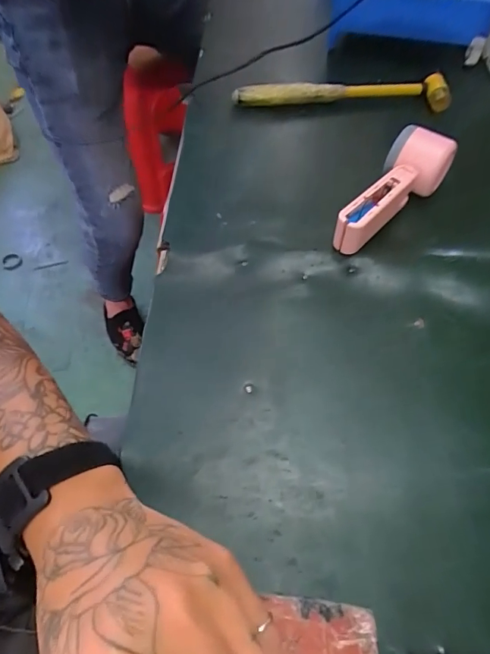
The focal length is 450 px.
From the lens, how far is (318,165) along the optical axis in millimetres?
610

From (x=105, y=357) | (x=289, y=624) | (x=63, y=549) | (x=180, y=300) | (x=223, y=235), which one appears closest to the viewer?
(x=63, y=549)

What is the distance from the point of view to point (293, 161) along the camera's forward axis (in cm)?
60.4

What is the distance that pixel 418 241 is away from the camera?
43.9 cm

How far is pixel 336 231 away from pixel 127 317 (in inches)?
33.25

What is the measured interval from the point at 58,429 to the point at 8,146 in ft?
5.06

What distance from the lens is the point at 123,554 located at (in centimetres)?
20.6

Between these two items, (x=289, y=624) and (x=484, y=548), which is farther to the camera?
(x=484, y=548)

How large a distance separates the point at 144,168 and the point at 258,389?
3.880 feet

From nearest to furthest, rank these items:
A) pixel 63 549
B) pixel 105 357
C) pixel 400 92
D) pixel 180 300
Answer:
1. pixel 63 549
2. pixel 180 300
3. pixel 400 92
4. pixel 105 357

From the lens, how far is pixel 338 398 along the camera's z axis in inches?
14.24

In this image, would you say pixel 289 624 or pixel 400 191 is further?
pixel 400 191

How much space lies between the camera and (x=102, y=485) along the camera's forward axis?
9.97 inches

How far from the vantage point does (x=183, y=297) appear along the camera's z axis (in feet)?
1.33

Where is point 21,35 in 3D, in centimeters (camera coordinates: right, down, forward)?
(-33.2, -43.4, 66.2)

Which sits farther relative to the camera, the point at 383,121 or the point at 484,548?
the point at 383,121

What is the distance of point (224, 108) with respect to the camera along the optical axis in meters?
0.55

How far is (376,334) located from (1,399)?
0.29m

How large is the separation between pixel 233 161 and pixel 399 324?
337 millimetres

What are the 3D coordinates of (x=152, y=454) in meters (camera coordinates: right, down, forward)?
(-0.068, 0.094, 0.331)

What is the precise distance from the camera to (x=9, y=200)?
1448mm

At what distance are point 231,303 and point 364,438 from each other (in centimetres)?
16.1

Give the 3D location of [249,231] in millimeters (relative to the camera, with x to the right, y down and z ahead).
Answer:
(5, -98, 457)
